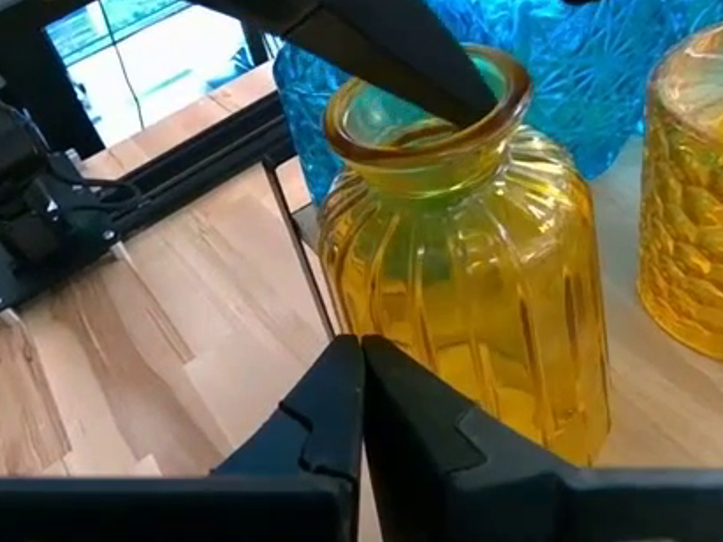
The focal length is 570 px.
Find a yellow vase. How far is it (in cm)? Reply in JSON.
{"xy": [460, 252], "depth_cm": 10.2}
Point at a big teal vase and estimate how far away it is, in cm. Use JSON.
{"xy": [588, 48], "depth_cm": 17.4}
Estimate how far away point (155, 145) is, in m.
0.650
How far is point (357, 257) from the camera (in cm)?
11.0
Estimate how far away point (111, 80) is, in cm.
305.4
